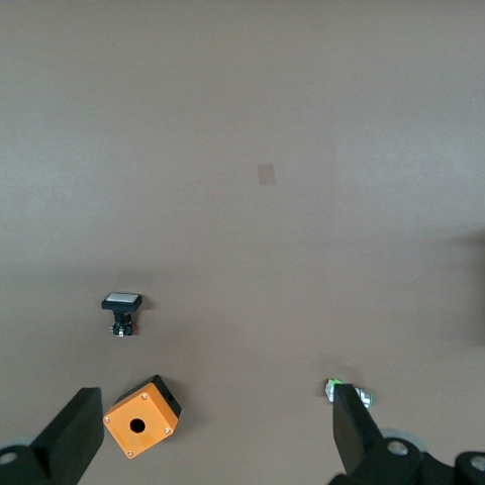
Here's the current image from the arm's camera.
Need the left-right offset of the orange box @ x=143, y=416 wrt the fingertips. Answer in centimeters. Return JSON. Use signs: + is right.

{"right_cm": -12.9}

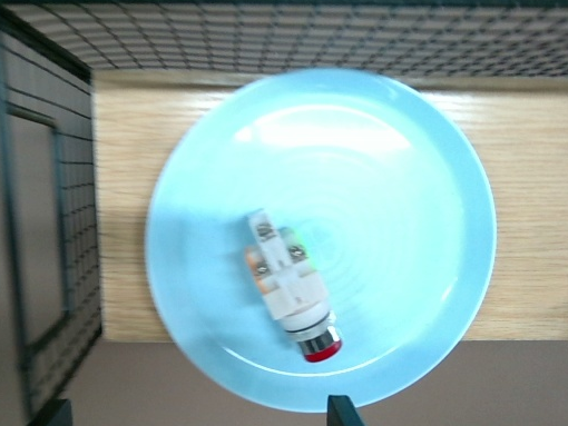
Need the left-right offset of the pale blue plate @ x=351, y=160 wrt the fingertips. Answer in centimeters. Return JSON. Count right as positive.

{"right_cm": 7.6}

